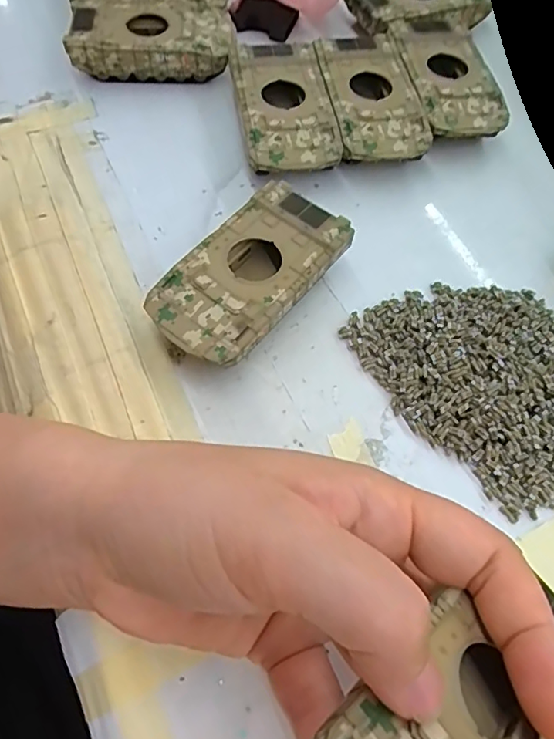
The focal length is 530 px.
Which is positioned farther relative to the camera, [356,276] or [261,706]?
[356,276]

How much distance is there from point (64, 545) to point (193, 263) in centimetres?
13.3

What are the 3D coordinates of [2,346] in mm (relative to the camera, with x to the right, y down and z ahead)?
(-124, -10, 241)

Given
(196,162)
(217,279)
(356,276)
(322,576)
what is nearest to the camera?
(322,576)

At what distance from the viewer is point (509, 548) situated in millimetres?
146

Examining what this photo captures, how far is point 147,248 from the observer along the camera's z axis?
0.27 meters

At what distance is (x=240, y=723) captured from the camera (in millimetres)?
177

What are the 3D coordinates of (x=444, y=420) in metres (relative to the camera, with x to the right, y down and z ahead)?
(0.071, 0.022, 0.226)

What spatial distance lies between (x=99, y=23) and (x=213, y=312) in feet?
0.71

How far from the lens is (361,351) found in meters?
0.24

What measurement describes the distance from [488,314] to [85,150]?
23.5 centimetres

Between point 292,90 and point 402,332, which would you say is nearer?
point 402,332

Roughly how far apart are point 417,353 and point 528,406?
0.172ft

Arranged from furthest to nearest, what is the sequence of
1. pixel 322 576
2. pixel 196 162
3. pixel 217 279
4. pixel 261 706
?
pixel 196 162 > pixel 217 279 > pixel 261 706 > pixel 322 576

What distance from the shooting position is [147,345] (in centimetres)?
24.0

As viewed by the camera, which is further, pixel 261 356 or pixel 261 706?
pixel 261 356

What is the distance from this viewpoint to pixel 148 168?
0.962 ft

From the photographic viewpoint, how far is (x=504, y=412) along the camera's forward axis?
8.87 inches

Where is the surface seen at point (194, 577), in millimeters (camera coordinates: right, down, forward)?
(-18, 46, 119)

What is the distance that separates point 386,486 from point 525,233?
20.4 centimetres

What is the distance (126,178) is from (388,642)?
266mm

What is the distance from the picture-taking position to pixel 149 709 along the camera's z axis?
176 mm

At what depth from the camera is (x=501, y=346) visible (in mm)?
246
